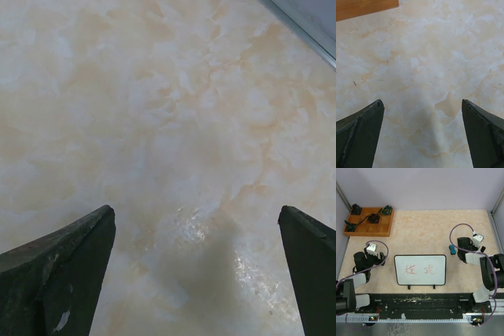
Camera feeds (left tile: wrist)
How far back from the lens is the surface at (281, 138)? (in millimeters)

Around 209mm.

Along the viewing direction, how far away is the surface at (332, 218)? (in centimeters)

Around 20cm.

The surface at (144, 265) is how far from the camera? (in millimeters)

Around 180mm.

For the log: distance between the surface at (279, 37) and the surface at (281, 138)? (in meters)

Around 0.09m.

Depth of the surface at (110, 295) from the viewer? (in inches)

Around 7in.

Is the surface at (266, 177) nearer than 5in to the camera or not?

Nope.

